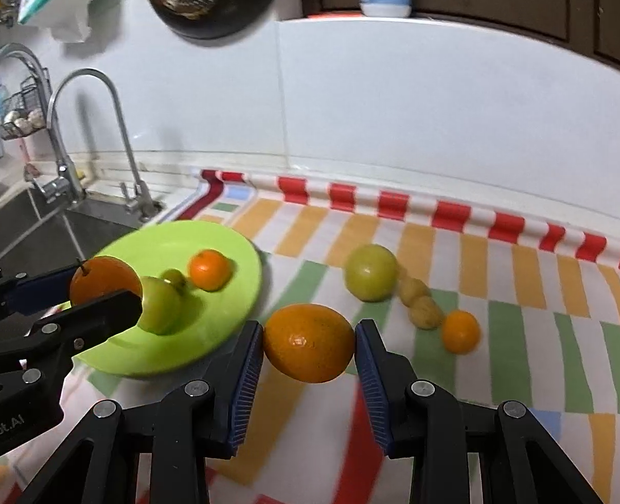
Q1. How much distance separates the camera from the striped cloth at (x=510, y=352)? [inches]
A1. 8.8 inches.

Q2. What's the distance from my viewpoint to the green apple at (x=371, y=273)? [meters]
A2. It's 0.267 meters away.

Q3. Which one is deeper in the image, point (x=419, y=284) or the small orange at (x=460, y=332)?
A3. Point (x=419, y=284).

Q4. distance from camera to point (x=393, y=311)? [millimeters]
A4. That's 276 millimeters.

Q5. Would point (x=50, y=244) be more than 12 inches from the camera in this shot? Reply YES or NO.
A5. YES.

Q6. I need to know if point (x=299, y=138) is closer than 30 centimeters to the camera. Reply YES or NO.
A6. NO.

